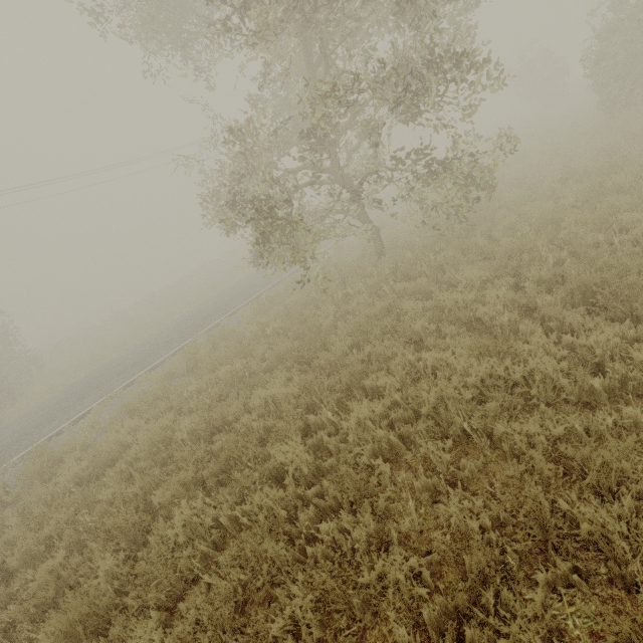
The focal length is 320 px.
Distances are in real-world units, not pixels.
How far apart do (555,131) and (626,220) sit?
1788 cm

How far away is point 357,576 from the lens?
9.97 feet

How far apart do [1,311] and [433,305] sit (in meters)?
29.5

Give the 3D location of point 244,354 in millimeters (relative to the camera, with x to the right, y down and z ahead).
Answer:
(-2137, 908, 8938)

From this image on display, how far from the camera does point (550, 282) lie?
580 cm

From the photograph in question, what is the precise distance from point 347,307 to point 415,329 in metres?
3.12

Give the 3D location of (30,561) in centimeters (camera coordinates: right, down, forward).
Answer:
(-477, 393, 527)

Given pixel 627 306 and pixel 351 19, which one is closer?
pixel 627 306

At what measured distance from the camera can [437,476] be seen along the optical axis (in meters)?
3.77

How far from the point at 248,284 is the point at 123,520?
14.6 meters

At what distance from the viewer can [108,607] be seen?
3791 mm

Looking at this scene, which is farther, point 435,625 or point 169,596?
point 169,596

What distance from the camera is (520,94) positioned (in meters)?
33.0

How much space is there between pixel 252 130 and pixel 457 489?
889 centimetres

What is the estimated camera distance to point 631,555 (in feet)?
7.55

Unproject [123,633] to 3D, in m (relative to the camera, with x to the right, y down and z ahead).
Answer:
(-2.09, 3.28, 3.38)

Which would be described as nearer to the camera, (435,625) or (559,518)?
(435,625)

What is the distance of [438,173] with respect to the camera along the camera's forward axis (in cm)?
797

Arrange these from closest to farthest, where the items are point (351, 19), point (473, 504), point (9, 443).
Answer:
point (473, 504) < point (351, 19) < point (9, 443)

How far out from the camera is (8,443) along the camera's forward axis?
37.4 feet

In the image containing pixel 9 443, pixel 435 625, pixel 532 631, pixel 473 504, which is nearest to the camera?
pixel 532 631
